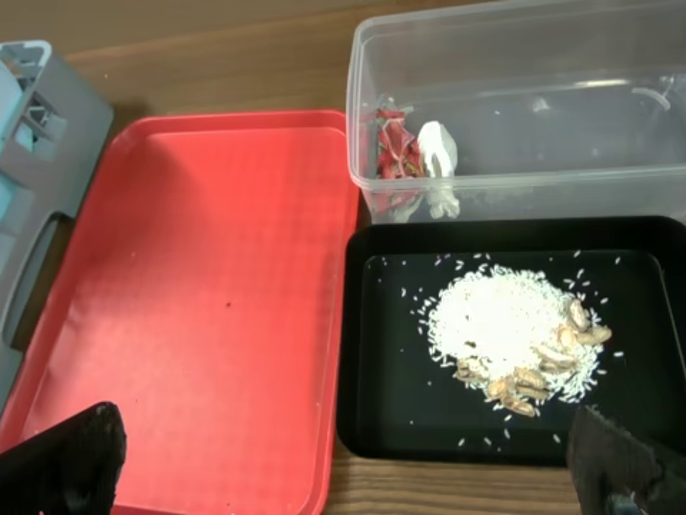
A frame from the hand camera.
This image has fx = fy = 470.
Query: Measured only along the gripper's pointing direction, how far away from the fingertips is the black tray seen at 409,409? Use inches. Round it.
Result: 8 inches
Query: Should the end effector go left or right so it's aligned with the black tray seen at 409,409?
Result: right
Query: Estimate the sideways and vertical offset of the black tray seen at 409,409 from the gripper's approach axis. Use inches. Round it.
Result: 2 inches right, then 7 inches down
